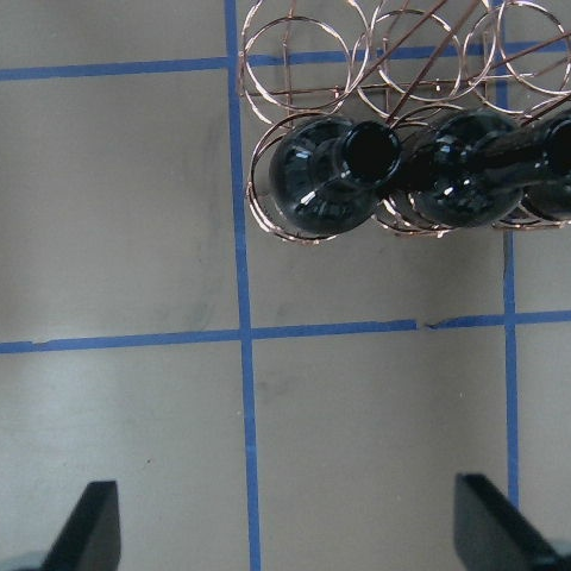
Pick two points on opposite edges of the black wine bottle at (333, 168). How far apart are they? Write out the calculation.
True span ≈ 7.0 cm
Endpoints: (323, 235), (341, 117)
Apparent span = √((341 - 323)² + (235 - 117)²) = 119 px
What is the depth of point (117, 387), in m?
0.492
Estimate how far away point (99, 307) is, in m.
0.489
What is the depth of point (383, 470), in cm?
49.9
